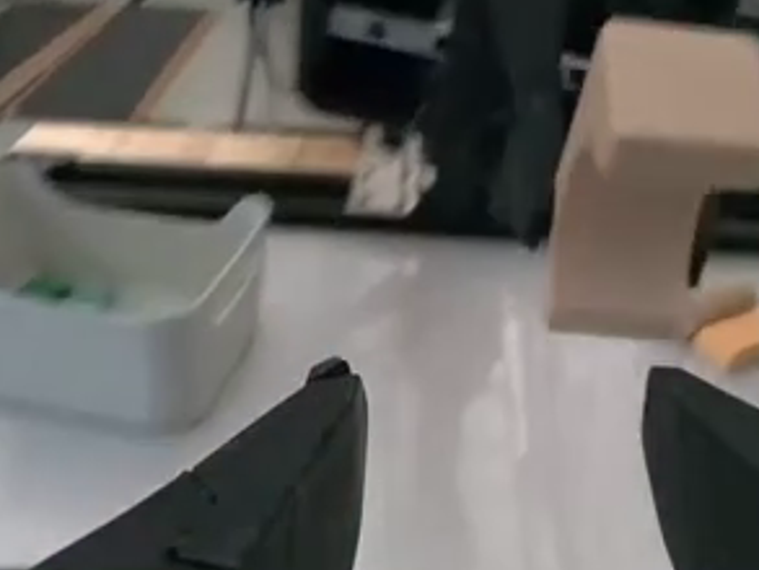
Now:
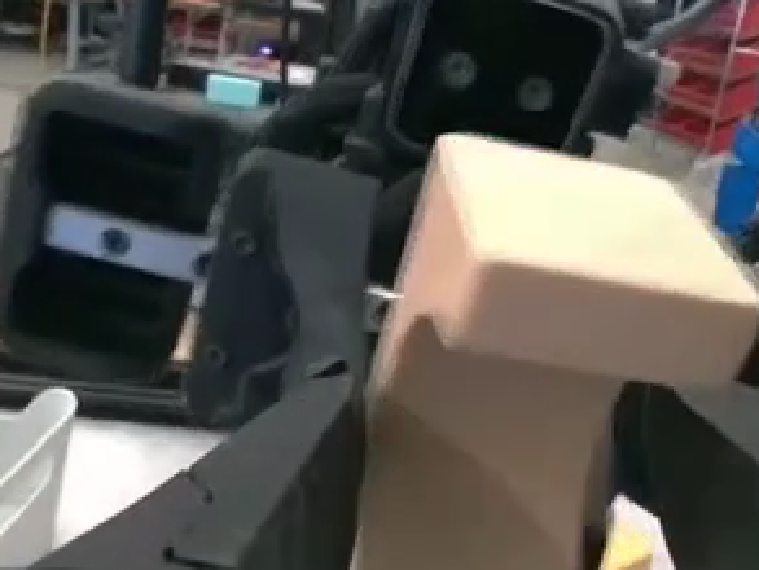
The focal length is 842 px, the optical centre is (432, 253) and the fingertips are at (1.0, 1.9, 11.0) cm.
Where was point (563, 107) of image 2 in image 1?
out of view
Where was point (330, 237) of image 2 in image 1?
[531, 36]
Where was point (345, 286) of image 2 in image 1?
[544, 67]
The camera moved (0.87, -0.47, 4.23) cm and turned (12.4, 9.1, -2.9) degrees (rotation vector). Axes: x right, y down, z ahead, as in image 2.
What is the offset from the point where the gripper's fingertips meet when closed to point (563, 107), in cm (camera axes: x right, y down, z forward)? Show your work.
In image 1: out of view, so can't triangulate
Depth ≈ 19.4 cm
Right of the camera = (x - centre x) * depth / focal length = (563 - 432) * 19.4 / 842 = 3.0 cm
Down from the camera = (y - centre y) * depth / focal length = (107 - 253) * 19.4 / 842 = -3.4 cm
From the fingertips = (right, down, depth) - fingertips = (3.0, -3.4, 19.4) - (1.0, 1.9, 11.0) = (2.0, -5.3, 8.4) cm
If I closed now, would that point be between the fingertips? no
